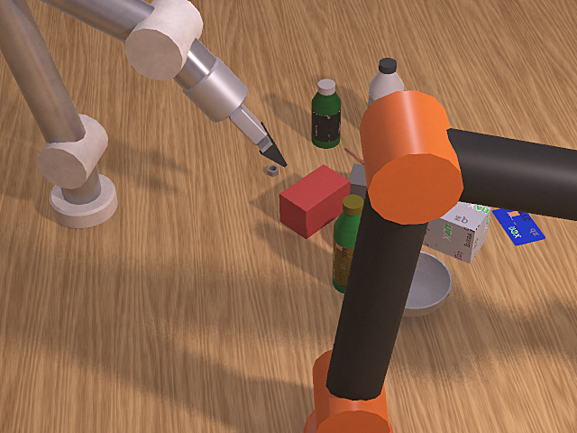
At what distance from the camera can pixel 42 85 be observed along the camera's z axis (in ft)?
4.640

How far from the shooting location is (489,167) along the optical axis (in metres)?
0.899

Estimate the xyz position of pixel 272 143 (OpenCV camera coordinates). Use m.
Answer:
(-0.022, -0.102, 1.364)

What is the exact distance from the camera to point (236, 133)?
5.726ft

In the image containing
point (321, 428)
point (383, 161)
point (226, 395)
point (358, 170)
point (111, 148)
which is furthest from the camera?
point (111, 148)

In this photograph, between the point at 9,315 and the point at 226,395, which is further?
the point at 9,315

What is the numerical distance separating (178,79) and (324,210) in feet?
1.136

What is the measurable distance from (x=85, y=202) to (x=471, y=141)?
32.45 inches

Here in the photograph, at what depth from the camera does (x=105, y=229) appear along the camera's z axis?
5.145 ft

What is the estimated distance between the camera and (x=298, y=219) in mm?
1529

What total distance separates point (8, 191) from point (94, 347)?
393 mm

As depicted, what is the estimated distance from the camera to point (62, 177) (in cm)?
150.6

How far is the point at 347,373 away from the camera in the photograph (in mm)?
1106

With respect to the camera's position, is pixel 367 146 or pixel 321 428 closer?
pixel 367 146

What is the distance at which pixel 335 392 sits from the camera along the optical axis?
3.743ft

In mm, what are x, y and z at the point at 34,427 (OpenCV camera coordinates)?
(-339, 281, 1291)

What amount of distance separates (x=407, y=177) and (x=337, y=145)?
2.762 feet
